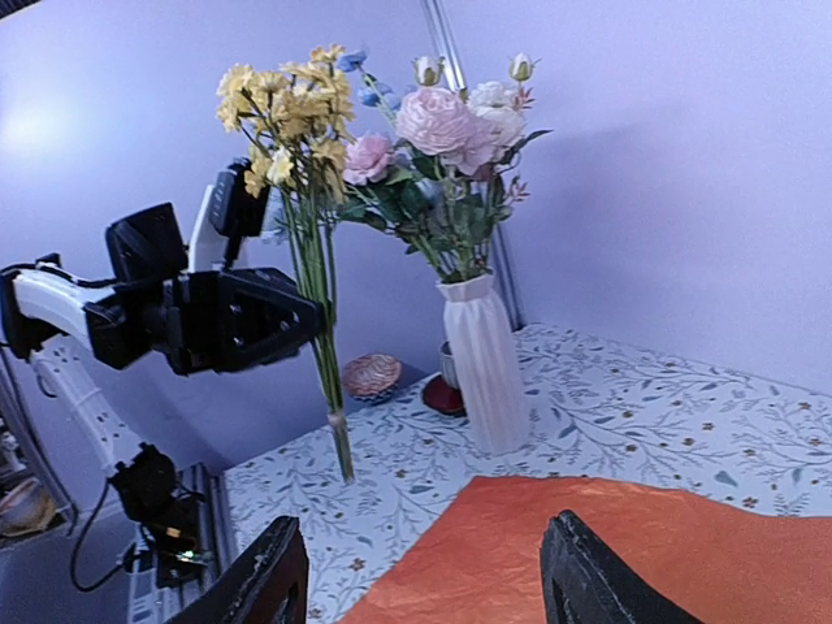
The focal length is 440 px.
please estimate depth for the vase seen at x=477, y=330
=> ~50.9 cm.
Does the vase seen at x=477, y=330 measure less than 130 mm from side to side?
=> Yes.
